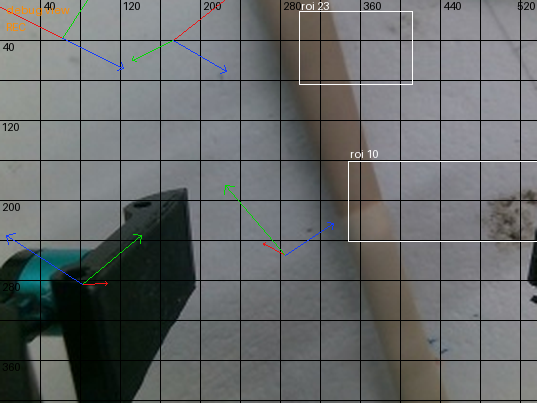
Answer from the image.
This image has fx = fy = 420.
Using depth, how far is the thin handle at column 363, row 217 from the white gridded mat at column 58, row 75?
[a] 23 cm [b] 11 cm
[b]
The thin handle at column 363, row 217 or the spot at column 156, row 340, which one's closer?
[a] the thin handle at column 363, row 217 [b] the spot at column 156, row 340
[b]
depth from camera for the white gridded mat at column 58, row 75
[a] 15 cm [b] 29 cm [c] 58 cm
[a]
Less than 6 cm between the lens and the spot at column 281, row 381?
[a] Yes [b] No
[b]
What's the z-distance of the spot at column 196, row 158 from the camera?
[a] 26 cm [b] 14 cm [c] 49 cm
[b]
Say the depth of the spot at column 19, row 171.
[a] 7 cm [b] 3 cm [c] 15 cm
[c]
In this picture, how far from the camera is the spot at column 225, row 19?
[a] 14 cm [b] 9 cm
[a]
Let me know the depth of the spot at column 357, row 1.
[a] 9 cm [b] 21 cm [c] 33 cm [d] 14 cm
[d]
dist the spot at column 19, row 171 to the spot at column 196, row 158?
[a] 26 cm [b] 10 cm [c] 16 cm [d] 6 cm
[d]
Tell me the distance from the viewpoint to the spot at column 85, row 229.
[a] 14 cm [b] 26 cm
[a]
